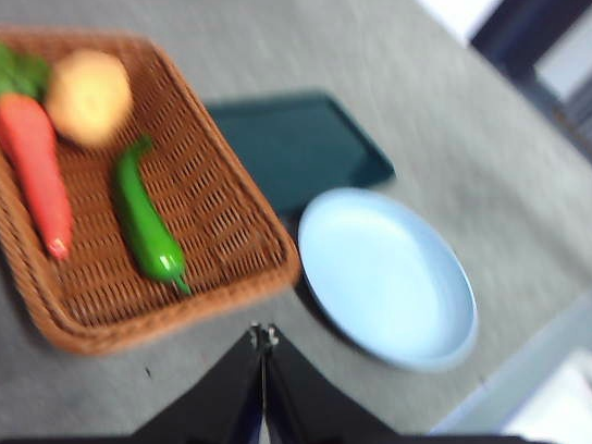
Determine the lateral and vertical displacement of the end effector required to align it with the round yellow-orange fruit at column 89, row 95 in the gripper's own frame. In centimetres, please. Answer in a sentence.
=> The alignment correction needed for the round yellow-orange fruit at column 89, row 95 in gripper coordinates is 13.7 centimetres to the left and 4.3 centimetres up.
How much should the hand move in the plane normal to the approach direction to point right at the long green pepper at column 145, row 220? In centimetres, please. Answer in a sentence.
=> To center the long green pepper at column 145, row 220 on the tool axis, the gripper moves 8.9 centimetres to the left and 4.3 centimetres down.
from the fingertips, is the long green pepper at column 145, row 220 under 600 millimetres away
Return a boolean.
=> true
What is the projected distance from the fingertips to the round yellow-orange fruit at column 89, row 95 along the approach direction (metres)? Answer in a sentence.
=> The remaining forward travel before the fingers are even with the round yellow-orange fruit at column 89, row 95 is 0.291 metres.
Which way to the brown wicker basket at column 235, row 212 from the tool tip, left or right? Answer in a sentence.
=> Measured against the claw, the brown wicker basket at column 235, row 212 lies left.
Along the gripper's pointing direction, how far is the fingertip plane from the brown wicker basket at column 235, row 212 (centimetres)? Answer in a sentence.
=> Looking down the gripper's axis, the fingertips are behind the brown wicker basket at column 235, row 212 by 27.9 centimetres.
